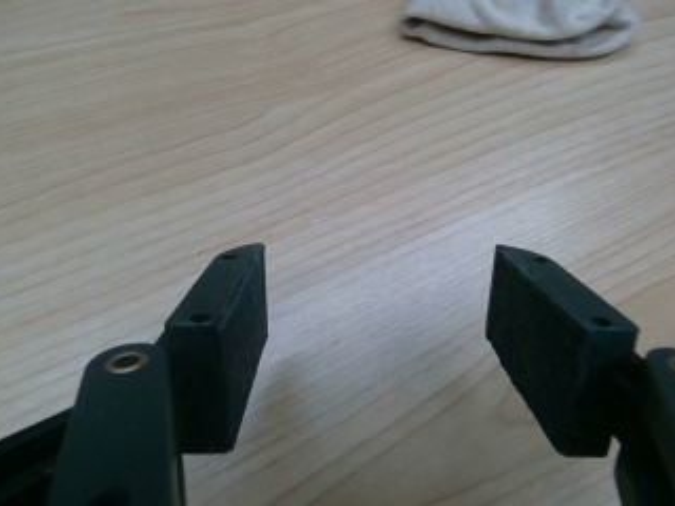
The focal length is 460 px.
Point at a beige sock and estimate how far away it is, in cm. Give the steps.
Pixel: (545, 28)
Edge pixels: (401, 29), (635, 29)
Apparent span = 635 - 401 = 234 px
Real span: about 9.9 cm
Distance = focal length * real span / apparent span = 460 * 9.9 / 234 = 19.5 cm
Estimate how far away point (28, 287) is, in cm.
13.0
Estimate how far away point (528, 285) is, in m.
0.082
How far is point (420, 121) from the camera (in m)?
0.170
